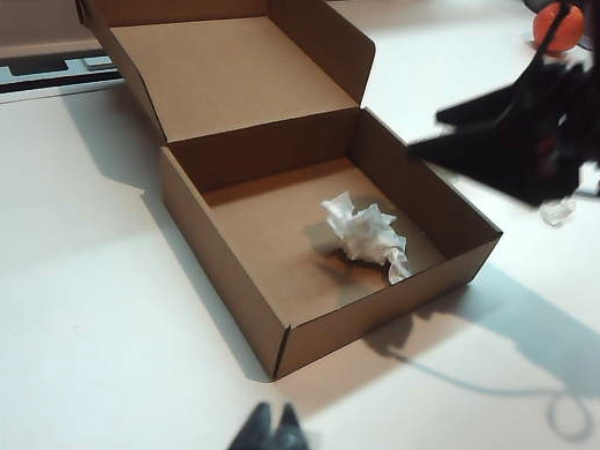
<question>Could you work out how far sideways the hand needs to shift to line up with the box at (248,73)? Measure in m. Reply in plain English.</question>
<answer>Lining my fingers up with the box at (248,73) takes a sideways move of 0.069 m left.</answer>
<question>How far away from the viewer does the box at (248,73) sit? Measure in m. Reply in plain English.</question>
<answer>The photo places the box at (248,73) at a depth of 0.503 m.</answer>
